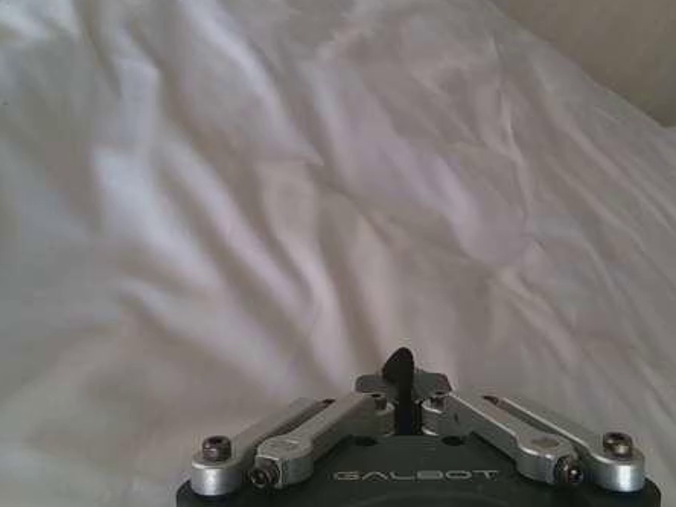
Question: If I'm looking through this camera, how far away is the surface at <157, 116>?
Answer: In camera coordinates, the surface at <157, 116> has a depth of 32.7 cm.

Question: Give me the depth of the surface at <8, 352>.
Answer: The surface at <8, 352> has a depth from the camera of 19.2 cm.

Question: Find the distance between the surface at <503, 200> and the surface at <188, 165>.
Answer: The distance from the surface at <503, 200> to the surface at <188, 165> is 25.2 cm.

